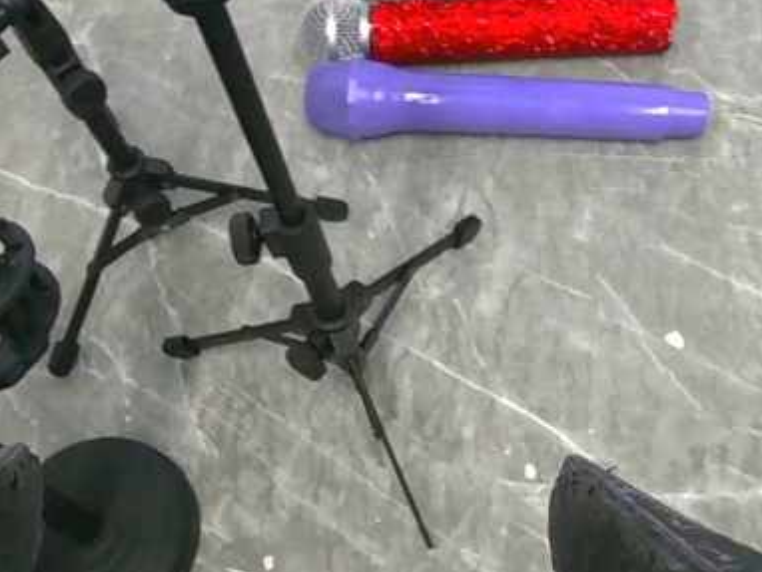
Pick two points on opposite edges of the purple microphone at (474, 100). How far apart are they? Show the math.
Real size ≈ 23.3 cm
Edge pixels: (306, 99), (709, 102)
Apparent size = √((709 − 306)² + (102 − 99)²) = 403 px
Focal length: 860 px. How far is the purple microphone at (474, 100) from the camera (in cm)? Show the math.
Distance = focal length × real size / apparent size = 860 × 23.3 / 403 = 49.7 cm
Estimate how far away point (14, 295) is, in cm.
32.7
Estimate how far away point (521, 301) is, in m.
0.483
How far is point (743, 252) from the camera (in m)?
0.472
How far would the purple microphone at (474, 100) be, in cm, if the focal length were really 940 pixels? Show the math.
Distance = focal length × real size / apparent size = 940 × 23.3 / 403 = 54.3 cm
